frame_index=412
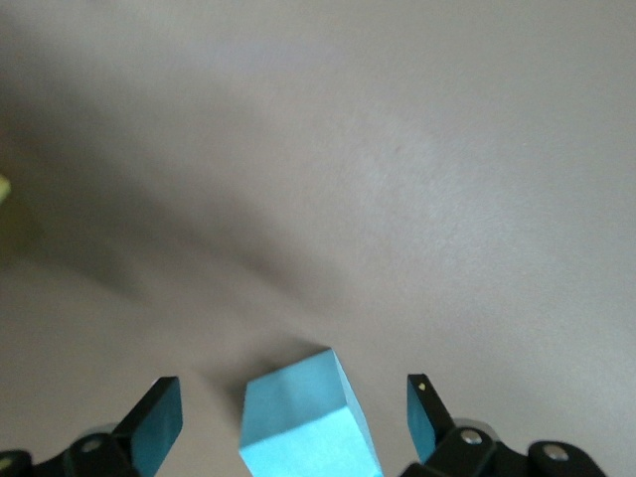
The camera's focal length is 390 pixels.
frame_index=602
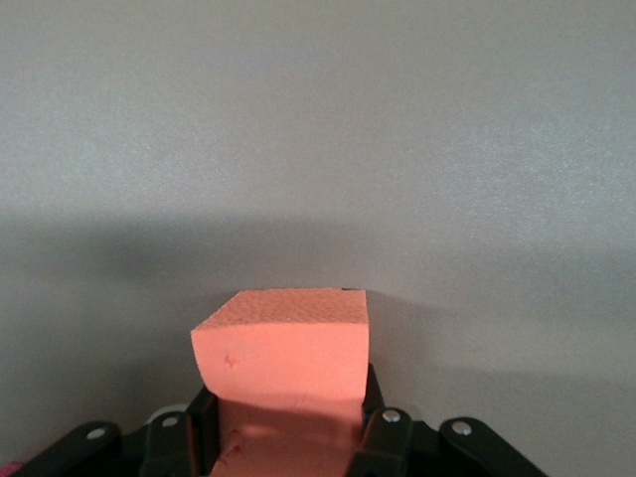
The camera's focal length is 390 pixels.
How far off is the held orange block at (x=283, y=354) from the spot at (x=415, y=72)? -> I'd say 130 millimeters.
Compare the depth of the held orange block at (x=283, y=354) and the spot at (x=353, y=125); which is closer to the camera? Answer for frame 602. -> Closer: the held orange block at (x=283, y=354)
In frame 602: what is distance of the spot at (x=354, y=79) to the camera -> 171 millimeters or so.
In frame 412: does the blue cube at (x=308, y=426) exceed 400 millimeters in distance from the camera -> No
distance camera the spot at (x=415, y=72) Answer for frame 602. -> 167 millimeters.
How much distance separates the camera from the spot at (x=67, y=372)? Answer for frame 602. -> About 199 millimeters.
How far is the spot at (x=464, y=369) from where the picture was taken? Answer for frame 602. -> Depth: 174 millimeters.
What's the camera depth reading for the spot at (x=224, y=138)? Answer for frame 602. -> Estimated at 180 millimeters.
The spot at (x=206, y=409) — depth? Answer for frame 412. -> About 248 millimeters.
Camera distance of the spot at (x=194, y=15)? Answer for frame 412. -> The camera is 195 millimeters from the spot at (x=194, y=15).
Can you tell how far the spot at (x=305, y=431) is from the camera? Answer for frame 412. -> Approximately 195 millimeters.
